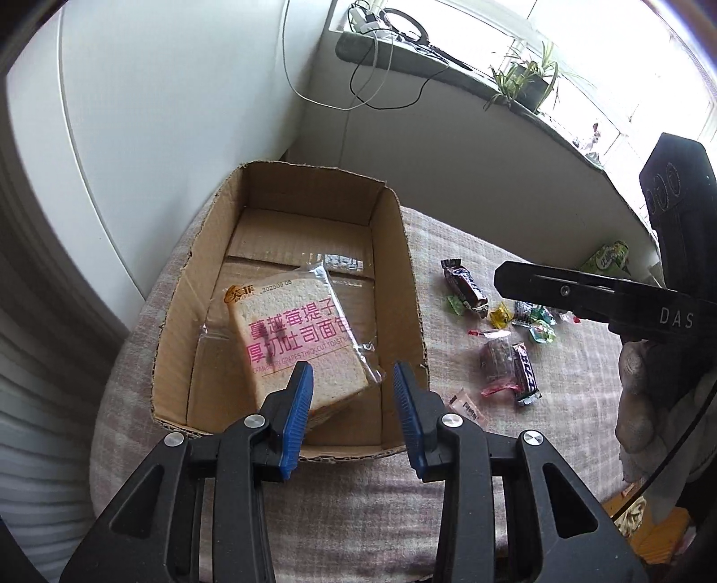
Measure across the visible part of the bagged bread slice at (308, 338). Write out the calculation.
True span ≈ 7.9 cm
Endpoints: (244, 370), (346, 320)
Apparent span = √((346 - 244)² + (370 - 320)²) = 114 px
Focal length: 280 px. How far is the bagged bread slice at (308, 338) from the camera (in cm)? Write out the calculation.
Depth = focal length × true span / apparent span = 280 × 7.9 / 114 = 19.4 cm
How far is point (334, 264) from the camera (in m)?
0.278
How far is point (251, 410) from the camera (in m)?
0.185
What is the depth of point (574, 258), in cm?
81.4
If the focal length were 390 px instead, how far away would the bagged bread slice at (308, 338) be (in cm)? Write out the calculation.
Depth = focal length × true span / apparent span = 390 × 7.9 / 114 = 27.0 cm
